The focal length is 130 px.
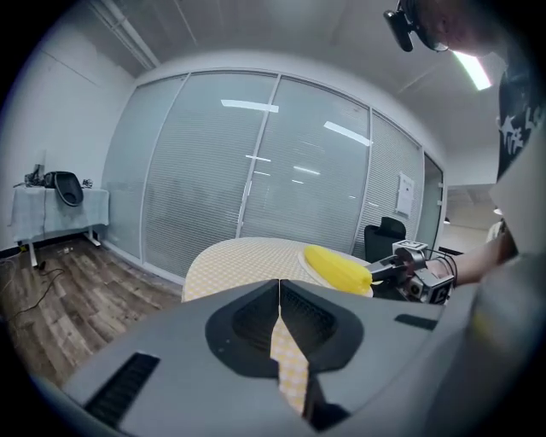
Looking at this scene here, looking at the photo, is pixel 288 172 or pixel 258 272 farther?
pixel 288 172

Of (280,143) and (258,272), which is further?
(280,143)

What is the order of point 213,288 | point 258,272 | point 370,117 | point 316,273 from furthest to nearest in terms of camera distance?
point 370,117, point 258,272, point 213,288, point 316,273

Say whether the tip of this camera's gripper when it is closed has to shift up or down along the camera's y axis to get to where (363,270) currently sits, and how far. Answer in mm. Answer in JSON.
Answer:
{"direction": "down", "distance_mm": 20}

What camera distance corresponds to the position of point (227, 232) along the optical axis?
3.462 ft

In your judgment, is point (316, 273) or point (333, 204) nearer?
point (316, 273)

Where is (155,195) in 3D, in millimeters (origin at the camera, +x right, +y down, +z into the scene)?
(-1138, -234, 966)

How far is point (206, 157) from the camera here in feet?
3.20

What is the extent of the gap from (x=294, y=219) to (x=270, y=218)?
8.23 inches

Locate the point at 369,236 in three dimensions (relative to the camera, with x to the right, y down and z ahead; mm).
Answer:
(827, 152, 970)

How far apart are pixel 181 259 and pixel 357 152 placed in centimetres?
199.5

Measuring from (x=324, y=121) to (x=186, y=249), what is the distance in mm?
1762

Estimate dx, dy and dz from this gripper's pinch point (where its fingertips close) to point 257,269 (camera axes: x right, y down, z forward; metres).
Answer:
(-0.068, 0.118, 0.313)

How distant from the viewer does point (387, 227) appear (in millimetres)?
907

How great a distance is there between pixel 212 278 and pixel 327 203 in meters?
1.04

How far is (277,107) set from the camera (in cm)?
96.6

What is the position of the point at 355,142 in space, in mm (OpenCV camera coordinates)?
(788, -749, 1033)

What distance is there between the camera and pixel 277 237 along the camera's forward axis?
42.87 inches

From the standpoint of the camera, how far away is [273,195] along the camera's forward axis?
105.2cm

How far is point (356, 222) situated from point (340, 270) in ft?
3.82

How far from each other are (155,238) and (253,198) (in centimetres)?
107.2

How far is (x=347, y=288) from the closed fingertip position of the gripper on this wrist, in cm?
11.3

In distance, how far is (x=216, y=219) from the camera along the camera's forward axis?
1.04 meters

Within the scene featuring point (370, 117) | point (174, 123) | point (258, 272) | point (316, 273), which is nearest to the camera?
point (316, 273)

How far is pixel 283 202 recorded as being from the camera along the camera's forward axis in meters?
1.06

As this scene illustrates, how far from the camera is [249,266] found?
43.0 centimetres

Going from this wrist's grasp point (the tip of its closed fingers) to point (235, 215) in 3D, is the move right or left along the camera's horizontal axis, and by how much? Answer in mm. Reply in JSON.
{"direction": "left", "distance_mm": 338}
